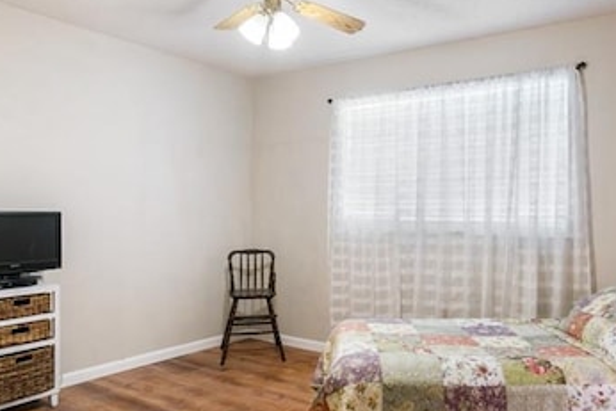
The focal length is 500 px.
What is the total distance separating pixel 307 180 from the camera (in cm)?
457

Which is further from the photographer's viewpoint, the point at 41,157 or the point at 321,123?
the point at 321,123

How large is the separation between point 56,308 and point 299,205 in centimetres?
206

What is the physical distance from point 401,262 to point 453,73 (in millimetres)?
1496

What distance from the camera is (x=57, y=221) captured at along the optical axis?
350 centimetres

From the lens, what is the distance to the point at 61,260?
11.8ft

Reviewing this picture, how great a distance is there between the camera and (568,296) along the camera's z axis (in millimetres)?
3116

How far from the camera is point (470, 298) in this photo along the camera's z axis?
11.5 feet

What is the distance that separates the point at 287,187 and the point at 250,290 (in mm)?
1009

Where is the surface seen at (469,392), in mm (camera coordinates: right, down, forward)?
(695, 802, 2039)

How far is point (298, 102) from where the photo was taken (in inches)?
184

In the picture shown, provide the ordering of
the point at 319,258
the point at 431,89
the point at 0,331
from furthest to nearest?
1. the point at 319,258
2. the point at 431,89
3. the point at 0,331

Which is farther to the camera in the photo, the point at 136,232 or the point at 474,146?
the point at 136,232

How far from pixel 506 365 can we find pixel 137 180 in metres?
3.15

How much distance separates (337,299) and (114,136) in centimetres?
215

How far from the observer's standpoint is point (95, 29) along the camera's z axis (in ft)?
12.8

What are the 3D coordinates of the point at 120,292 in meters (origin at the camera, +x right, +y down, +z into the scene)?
(-1.41, 0.68, 4.06)

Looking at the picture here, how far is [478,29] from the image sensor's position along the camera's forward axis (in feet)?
11.2

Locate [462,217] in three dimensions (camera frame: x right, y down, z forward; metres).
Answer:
(1.15, 0.10, 3.59)

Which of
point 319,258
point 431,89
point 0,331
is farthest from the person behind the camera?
point 319,258

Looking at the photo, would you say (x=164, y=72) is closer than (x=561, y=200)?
No

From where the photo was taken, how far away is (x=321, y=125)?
14.7 ft

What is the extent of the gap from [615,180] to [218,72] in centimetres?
343
